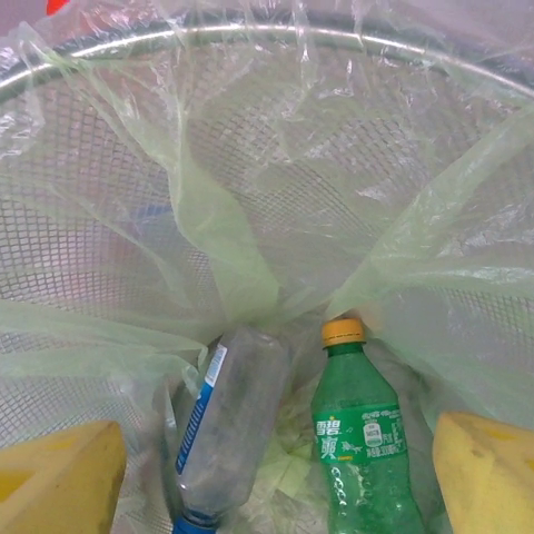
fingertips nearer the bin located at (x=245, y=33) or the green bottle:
bin
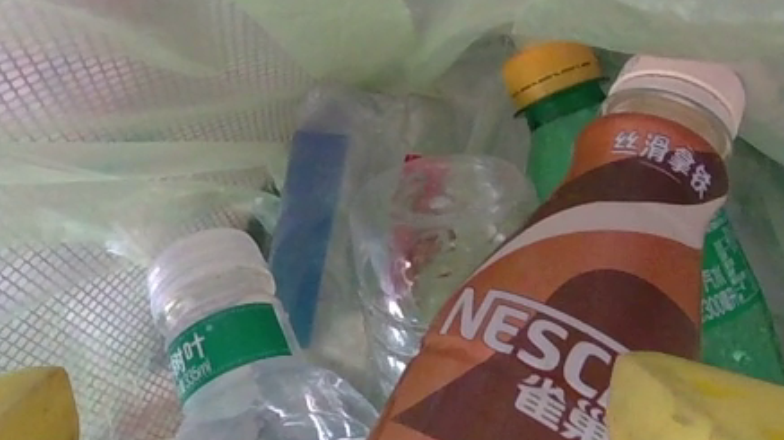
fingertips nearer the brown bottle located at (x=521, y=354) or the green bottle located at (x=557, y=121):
brown bottle
